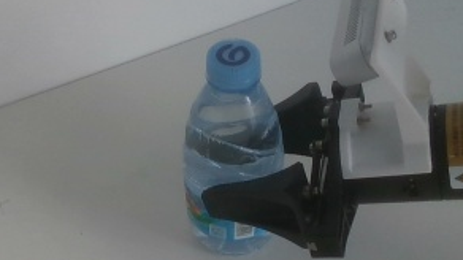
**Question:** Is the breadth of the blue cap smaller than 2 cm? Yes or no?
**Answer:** no

